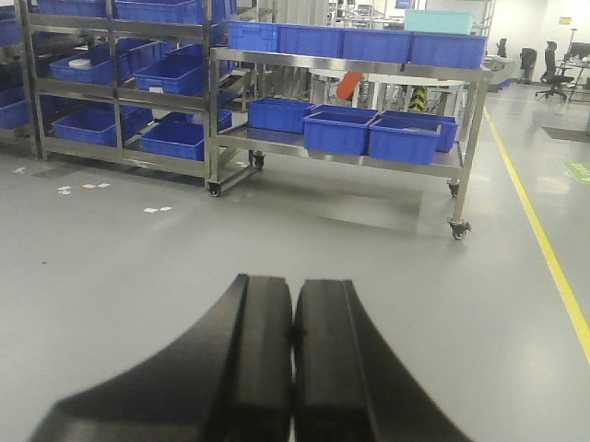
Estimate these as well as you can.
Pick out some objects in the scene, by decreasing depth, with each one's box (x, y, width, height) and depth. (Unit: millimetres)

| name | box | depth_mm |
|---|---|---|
| blue plastic bin | [53, 108, 100, 38] | 3132 |
| blue plastic bin | [141, 122, 64, 39] | 3061 |
| blue plastic bin | [135, 56, 71, 40] | 2896 |
| metal storage rack | [18, 0, 209, 182] | 2842 |
| blue plastic bin | [248, 99, 66, 35] | 2818 |
| blue plastic bin | [312, 104, 67, 13] | 2809 |
| blue plastic bin | [382, 110, 76, 43] | 2582 |
| blue plastic bin | [304, 112, 68, 44] | 2401 |
| blue plastic bin | [229, 21, 50, 31] | 2398 |
| metal storage rack | [207, 48, 291, 191] | 2385 |
| blue plastic bin | [278, 24, 66, 34] | 2319 |
| blue plastic bin | [369, 118, 72, 47] | 2311 |
| blue plastic bin | [343, 29, 68, 35] | 2213 |
| light teal plastic bin | [405, 9, 69, 25] | 2144 |
| blue plastic bin | [409, 33, 78, 36] | 2144 |

